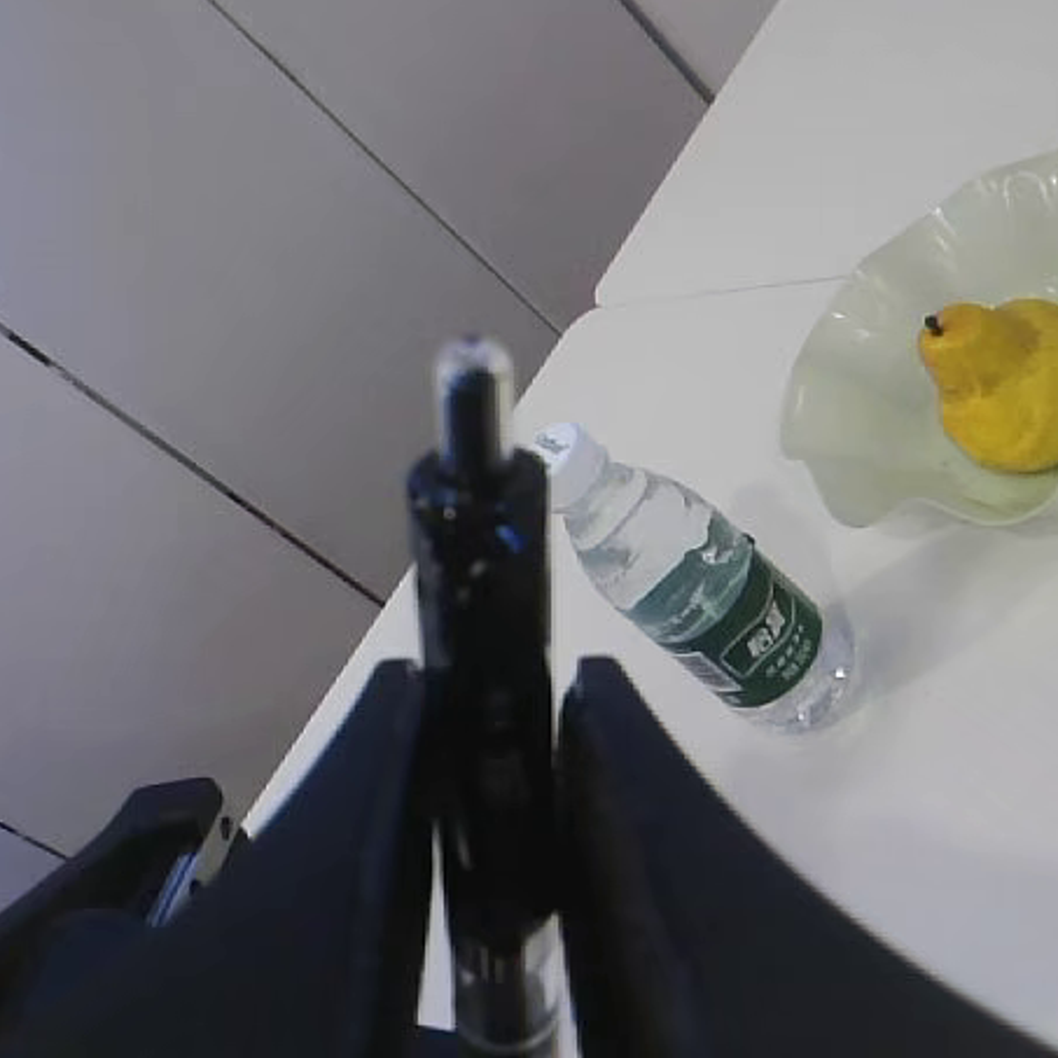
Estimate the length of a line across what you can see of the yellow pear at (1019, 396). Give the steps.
Real span ≈ 7.3 cm
Edges: (1019, 300), (1019, 472)
Apparent span = 472 - 300 = 172 px
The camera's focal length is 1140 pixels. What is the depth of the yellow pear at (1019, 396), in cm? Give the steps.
Distance from the camera = focal length * real span / apparent span = 1140 * 7.3 / 172 = 48.4 cm
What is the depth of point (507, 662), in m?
0.102
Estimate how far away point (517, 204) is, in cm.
127.6
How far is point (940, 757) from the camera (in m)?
0.454
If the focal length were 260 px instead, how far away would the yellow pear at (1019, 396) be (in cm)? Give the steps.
Distance from the camera = focal length * real span / apparent span = 260 * 7.3 / 172 = 11.0 cm
